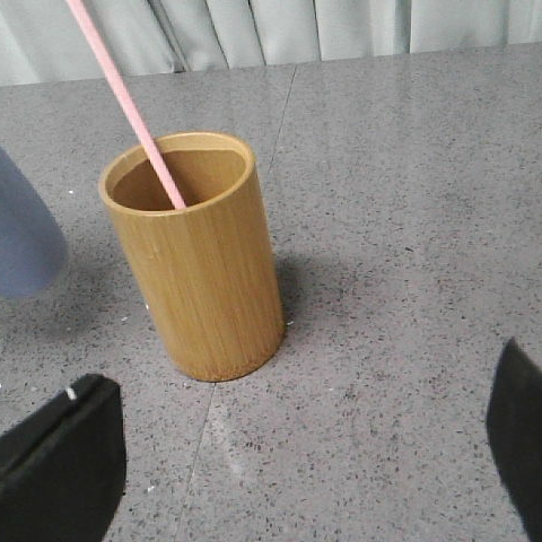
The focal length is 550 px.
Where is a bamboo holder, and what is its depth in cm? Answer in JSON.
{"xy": [200, 260], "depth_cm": 28.1}
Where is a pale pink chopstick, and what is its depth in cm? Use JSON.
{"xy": [140, 127], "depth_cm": 30.7}
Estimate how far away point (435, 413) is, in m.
0.31
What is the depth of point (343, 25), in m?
0.67
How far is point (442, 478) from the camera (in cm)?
28.3
